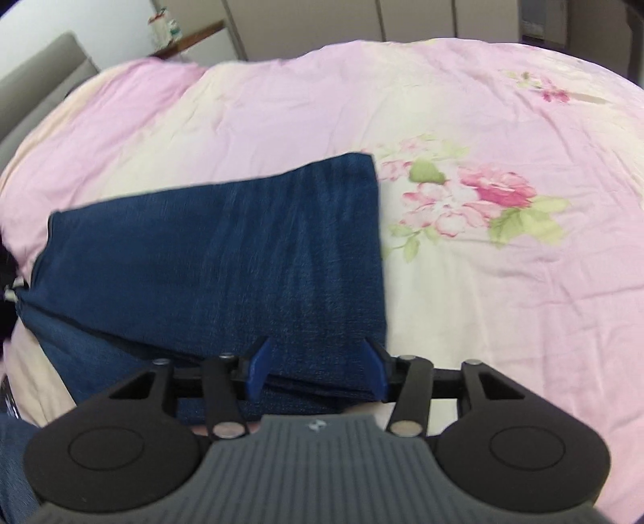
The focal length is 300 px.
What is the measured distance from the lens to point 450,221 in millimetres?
230

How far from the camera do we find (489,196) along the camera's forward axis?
0.772ft

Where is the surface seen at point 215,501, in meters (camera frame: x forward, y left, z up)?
(0.035, 0.017, -0.038)

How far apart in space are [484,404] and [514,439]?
1.5cm

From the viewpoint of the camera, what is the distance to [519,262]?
0.627 feet

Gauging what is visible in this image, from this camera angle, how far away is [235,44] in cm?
144.2

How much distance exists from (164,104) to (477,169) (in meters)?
0.72

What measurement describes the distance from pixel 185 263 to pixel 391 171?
0.21 metres

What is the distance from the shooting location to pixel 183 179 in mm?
371

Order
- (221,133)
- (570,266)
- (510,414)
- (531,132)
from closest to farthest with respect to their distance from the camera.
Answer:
(510,414), (570,266), (531,132), (221,133)

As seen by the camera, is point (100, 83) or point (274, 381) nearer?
point (274, 381)

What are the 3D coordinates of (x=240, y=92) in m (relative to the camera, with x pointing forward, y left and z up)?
(0.514, 0.163, 0.355)

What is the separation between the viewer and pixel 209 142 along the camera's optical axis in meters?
0.42

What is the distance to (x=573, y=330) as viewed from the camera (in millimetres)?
149

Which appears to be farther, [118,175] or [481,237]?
[118,175]

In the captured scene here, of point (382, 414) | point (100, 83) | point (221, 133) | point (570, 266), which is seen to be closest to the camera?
point (382, 414)

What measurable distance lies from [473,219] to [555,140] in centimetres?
20.9

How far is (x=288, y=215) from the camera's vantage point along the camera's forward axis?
0.840 ft

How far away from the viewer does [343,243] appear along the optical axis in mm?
224

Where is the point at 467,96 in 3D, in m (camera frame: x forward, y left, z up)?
(0.343, -0.212, 0.248)

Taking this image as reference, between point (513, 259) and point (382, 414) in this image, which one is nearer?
point (382, 414)

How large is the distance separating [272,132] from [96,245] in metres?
0.28

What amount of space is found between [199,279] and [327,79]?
0.43 metres
